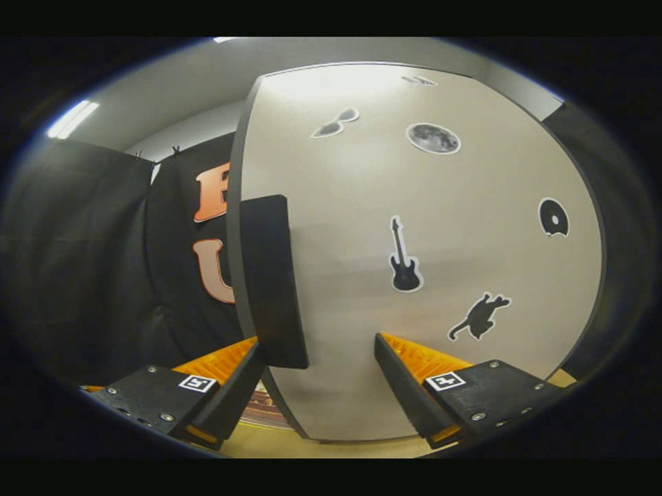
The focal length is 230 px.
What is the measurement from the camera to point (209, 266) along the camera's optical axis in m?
0.676

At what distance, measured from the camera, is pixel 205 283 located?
0.669 meters

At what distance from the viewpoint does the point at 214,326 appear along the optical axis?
0.678m

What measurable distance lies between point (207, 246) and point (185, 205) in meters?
0.199

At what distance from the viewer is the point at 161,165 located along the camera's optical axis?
76.0 centimetres

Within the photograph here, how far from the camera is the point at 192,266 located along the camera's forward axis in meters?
0.668

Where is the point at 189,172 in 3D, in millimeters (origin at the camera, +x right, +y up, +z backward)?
(-534, 333, -660)

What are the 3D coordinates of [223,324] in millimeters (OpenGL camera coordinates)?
(-394, -319, -687)

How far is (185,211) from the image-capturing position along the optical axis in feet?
2.174

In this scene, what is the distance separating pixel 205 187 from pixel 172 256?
0.320 meters

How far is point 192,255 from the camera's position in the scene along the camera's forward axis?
67.0 cm

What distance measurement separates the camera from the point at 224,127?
136.4 centimetres

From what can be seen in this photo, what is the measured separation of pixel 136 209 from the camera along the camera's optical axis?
718mm

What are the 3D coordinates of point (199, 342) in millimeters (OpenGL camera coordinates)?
(-478, -391, -627)

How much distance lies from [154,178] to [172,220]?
0.362 metres
